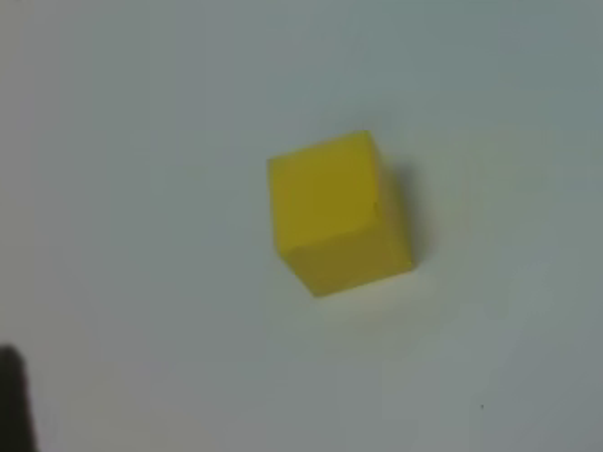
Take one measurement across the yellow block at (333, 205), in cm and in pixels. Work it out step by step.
Actual size ≈ 5.7 cm
Endpoints: (315, 146), (358, 286)
Size in pixels = √((358 - 315)² + (286 - 146)²) = 146 px
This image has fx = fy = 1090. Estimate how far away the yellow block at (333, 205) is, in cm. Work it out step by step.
Depth = focal length × actual size / size in pixels = 1090 × 5.7 / 146 = 42.6 cm
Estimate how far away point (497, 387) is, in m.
0.385
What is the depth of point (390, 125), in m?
0.466
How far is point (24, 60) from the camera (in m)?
0.547
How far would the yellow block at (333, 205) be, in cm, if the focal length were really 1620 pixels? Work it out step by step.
Depth = focal length × actual size / size in pixels = 1620 × 5.7 / 146 = 63.2 cm
